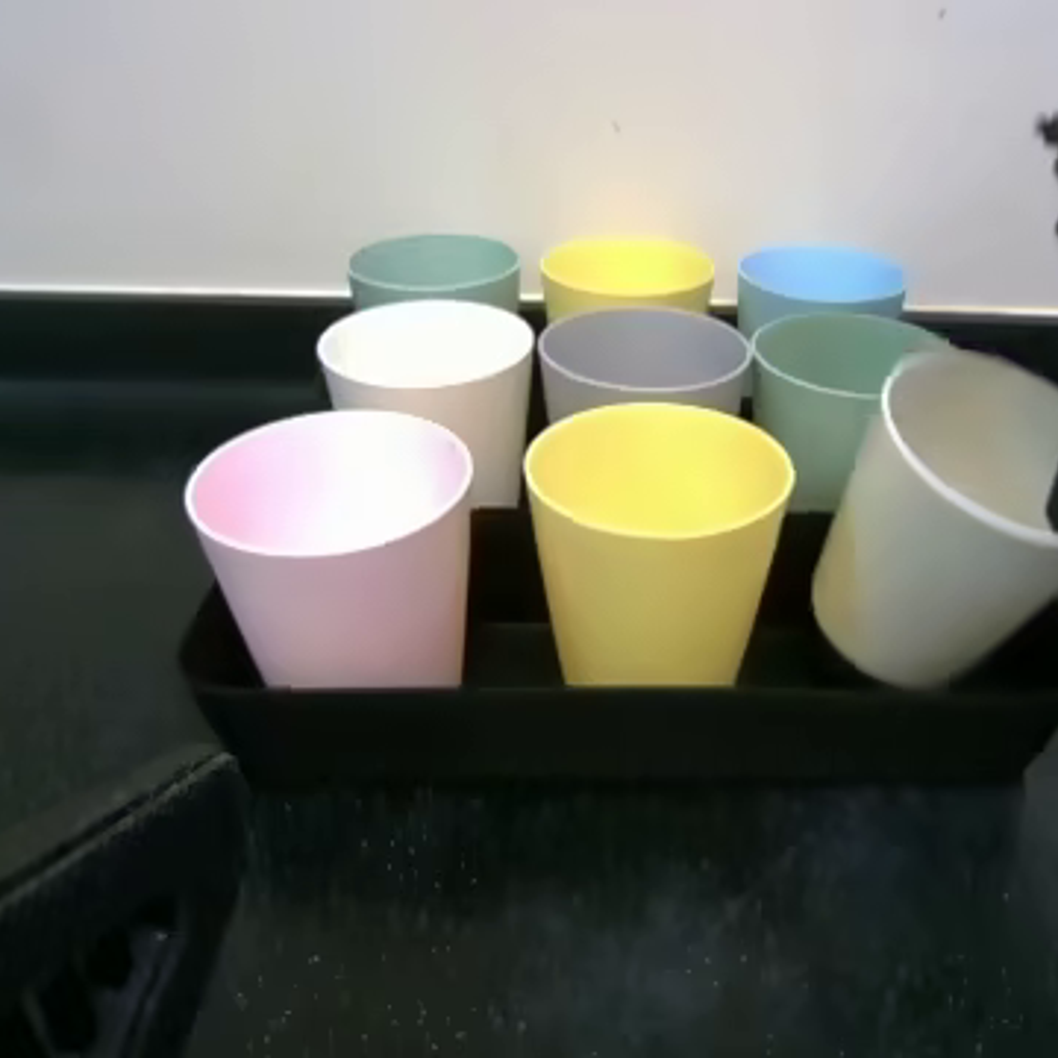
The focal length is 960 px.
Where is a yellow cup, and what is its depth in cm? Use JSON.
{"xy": [653, 545], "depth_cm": 24.6}
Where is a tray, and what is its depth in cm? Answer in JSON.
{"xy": [606, 724], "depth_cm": 27.3}
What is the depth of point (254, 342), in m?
0.503
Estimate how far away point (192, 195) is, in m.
0.477
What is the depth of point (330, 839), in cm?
27.0
